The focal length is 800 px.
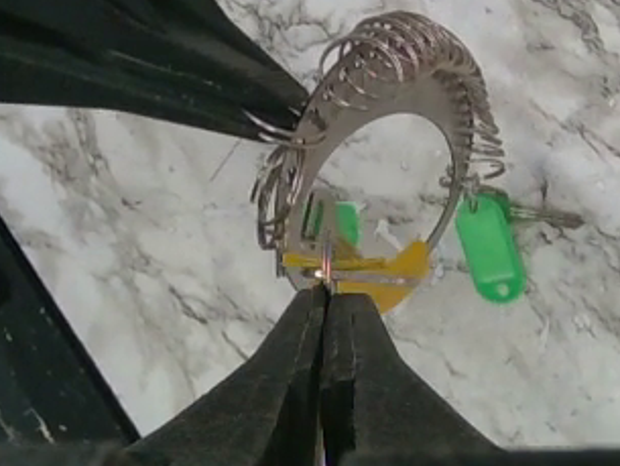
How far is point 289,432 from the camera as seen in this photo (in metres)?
0.086

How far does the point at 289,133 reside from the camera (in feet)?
0.616

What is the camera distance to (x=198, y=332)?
42.5 cm

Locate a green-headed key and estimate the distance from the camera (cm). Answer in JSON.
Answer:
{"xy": [488, 245], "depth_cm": 32.7}

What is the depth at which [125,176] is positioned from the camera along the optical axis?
0.457 m

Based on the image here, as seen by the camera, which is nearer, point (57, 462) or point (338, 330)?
point (57, 462)

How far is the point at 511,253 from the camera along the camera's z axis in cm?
32.8

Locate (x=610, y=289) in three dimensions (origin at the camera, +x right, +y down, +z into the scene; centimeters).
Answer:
(12.6, 2.4, 32.7)

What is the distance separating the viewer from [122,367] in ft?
1.465

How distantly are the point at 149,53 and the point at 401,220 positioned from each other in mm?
214

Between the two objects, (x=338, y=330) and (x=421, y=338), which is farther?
(x=421, y=338)

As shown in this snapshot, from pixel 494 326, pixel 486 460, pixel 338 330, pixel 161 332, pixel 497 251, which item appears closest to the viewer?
pixel 486 460

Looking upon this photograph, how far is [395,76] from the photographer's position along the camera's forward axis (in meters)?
0.207

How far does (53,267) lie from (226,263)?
120 mm

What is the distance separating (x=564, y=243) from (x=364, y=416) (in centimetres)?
27.2

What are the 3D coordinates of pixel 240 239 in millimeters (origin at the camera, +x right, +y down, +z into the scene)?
(-35, 3, 417)

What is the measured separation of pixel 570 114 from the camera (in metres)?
0.341

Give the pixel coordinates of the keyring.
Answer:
(395, 35)

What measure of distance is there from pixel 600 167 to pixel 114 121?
0.271m
